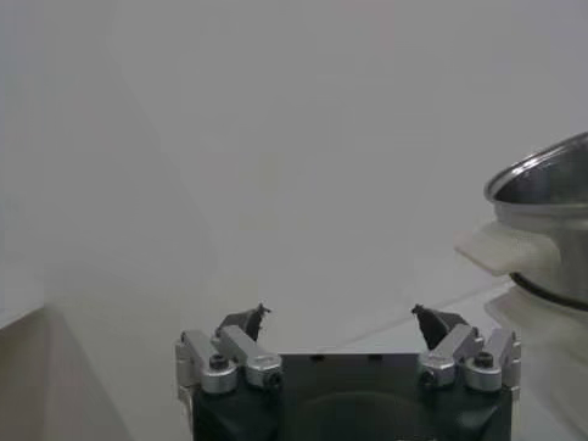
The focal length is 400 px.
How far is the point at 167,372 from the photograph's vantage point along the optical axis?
2.210 feet

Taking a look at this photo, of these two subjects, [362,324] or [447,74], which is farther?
[362,324]

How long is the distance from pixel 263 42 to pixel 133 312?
1.520ft

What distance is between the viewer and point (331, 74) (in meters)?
0.578

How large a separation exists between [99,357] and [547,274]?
0.669m

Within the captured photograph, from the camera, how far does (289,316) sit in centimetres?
65.3

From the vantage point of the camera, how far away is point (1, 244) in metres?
0.648

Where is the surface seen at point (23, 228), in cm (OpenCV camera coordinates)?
(-41.8, 1.2, 64.2)

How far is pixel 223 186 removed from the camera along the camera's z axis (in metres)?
0.616

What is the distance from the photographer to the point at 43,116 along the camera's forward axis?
1.999 ft

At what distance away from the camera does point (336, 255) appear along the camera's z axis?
2.065 ft

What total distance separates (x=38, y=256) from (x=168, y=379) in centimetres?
28.4

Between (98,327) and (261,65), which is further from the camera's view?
(98,327)

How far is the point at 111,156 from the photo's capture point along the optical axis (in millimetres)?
615

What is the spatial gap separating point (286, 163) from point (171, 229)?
0.677ft

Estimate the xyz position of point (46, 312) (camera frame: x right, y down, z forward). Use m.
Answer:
(-0.397, 0.148, 0.664)

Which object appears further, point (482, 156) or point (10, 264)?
point (10, 264)

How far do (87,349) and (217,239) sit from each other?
11.36 inches

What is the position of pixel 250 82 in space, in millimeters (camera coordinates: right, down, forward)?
(-63, -200, 585)

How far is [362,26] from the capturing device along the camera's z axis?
1.847 ft

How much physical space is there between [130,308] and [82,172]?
0.224 meters
